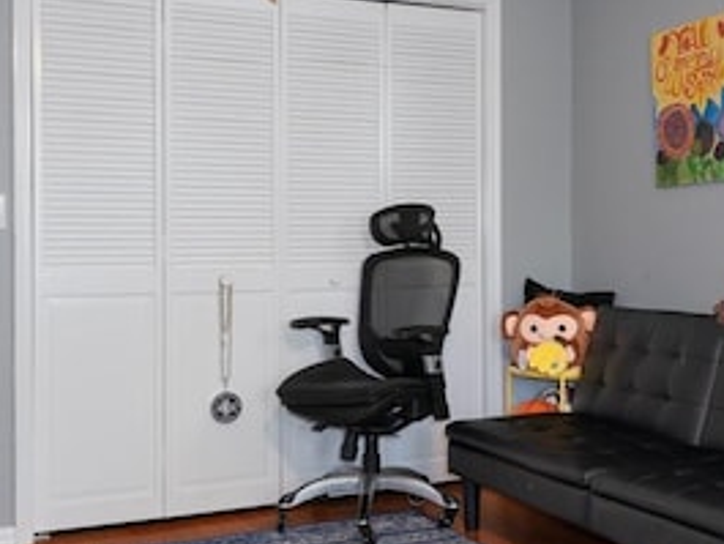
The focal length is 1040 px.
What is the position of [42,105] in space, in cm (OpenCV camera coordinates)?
(-117, -62, 393)

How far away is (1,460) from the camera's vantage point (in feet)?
12.8

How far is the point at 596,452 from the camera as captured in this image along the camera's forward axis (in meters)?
3.32

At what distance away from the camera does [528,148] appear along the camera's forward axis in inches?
187

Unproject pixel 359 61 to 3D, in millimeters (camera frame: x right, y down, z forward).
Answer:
(-7, -906, 4442)

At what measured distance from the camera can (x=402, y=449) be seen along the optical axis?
4.64m

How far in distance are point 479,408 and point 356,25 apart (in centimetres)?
179

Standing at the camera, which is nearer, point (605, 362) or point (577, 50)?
point (605, 362)

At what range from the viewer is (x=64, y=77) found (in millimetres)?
3964

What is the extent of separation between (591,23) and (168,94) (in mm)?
1934

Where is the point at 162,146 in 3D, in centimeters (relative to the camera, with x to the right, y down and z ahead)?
(-77, -49, 412)

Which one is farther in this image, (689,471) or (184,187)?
(184,187)

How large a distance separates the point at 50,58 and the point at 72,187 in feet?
1.58

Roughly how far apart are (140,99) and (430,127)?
1.26m

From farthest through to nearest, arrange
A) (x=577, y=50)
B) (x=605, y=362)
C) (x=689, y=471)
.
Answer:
(x=577, y=50) > (x=605, y=362) > (x=689, y=471)

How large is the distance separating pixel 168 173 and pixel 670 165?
79.3 inches

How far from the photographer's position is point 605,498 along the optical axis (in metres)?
3.09

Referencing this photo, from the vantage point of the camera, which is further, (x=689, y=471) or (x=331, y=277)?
(x=331, y=277)

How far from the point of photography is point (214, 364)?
426 centimetres

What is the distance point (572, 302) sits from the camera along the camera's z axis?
4504mm

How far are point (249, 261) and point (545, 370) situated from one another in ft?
4.24

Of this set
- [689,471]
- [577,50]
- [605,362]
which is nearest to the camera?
[689,471]

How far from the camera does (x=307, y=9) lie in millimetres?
4338
